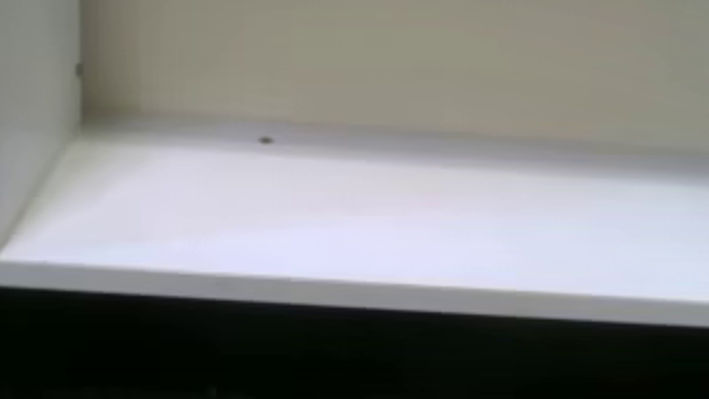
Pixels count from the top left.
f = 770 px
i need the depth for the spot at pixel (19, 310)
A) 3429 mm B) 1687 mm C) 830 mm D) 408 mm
D)
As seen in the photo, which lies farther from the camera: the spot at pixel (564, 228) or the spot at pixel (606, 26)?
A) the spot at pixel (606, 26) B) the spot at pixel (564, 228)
A)
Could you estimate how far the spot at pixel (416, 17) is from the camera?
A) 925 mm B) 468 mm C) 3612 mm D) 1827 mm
B)
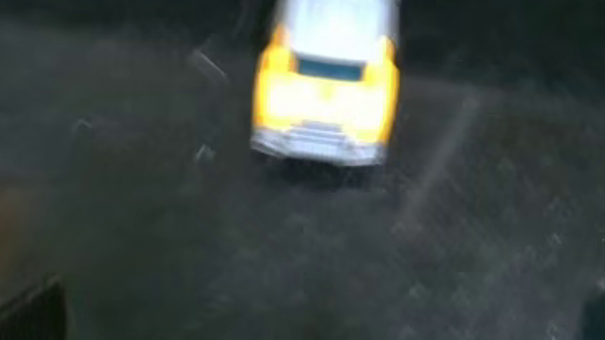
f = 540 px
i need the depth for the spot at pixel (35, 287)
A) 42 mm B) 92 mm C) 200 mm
B)
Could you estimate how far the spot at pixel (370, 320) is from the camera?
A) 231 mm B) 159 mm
A)
